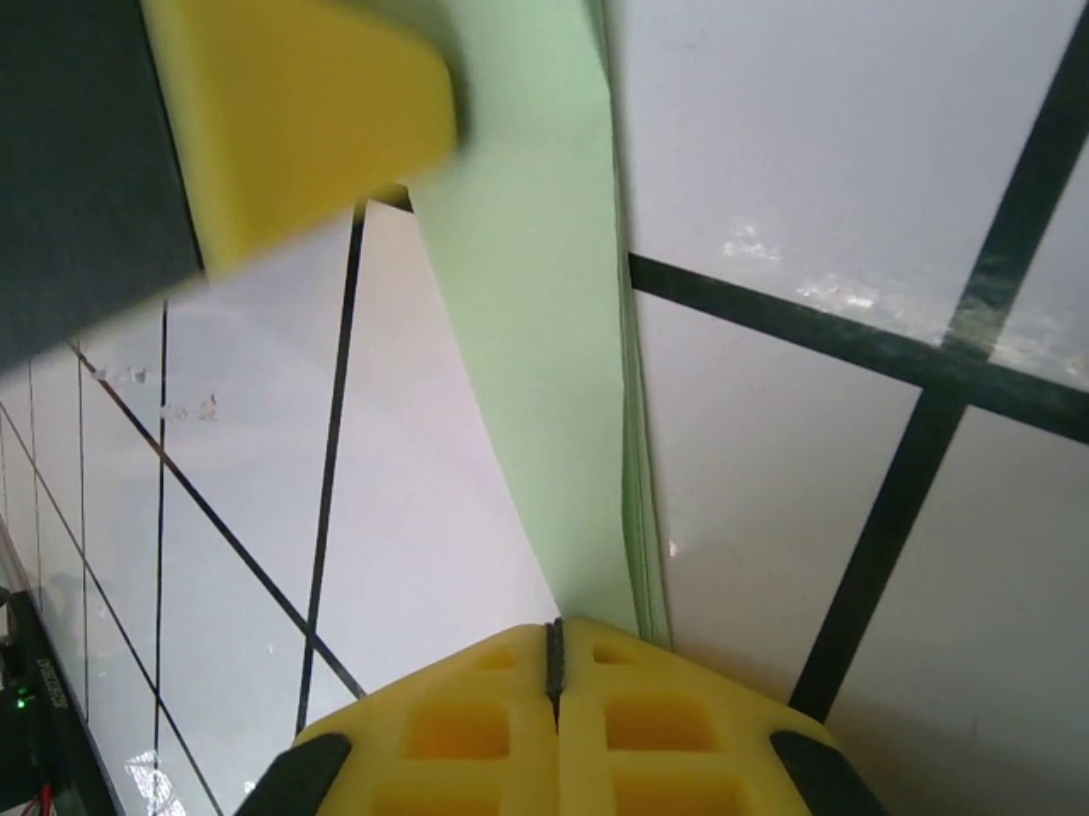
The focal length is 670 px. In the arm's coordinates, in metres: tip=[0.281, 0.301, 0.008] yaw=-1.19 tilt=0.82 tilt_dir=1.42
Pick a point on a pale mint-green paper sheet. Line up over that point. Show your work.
Pale mint-green paper sheet: pixel (519, 216)
Spot straight below the gripper: (578, 653)
Error right in the image ≈ -0.006 m
Error up in the image ≈ 0.062 m
Image right, in the arm's axes = (cos(yaw), sin(yaw)) = (cos(-1.19), sin(-1.19)) = (0.372, -0.928)
Image up, in the arm's axes = (-sin(yaw), cos(yaw)) = (0.928, 0.372)
Move = error right · image right + error up · image up = -0.006 · (0.372, -0.928) + 0.062 · (0.928, 0.372) = (0.055, 0.029) m
New position = tip + move = (0.281, 0.301) + (0.055, 0.029) = (0.336, 0.330) m
Distance to move = √(0.055² + 0.029²) = 0.062 m
Lined up already (within 0.02 m)? 0.062 ≥ 0.02, so no
